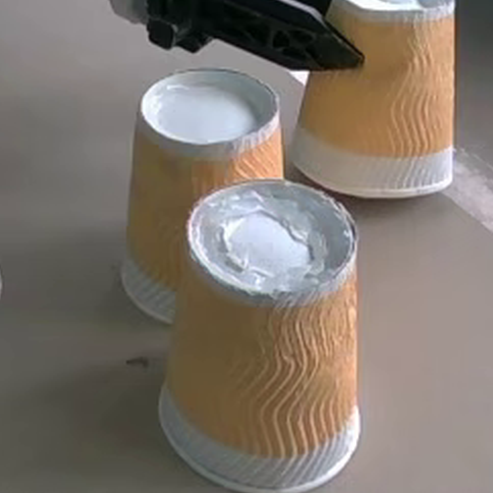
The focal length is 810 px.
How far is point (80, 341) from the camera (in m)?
0.31
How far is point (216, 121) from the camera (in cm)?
29.2
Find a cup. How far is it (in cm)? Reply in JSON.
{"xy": [257, 396], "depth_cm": 24.5}
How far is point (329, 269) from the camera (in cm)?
23.4
